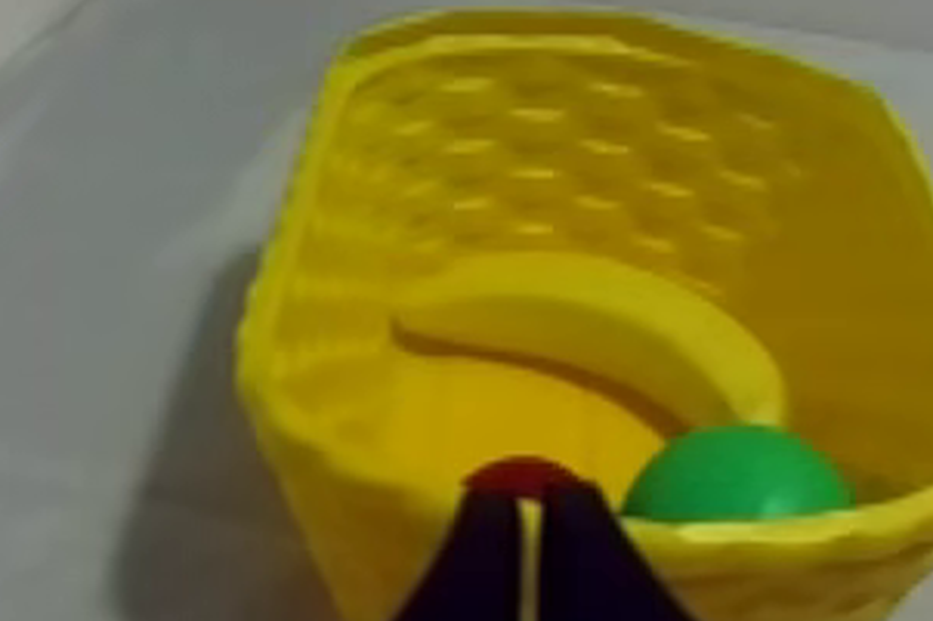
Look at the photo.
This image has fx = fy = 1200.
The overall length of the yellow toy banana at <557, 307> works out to 13.2 cm.
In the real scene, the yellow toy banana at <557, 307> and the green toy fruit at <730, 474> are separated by 13.3 cm, point to point.
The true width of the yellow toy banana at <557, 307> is 4.2 cm.
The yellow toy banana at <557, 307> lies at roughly 42.5 cm from the camera.
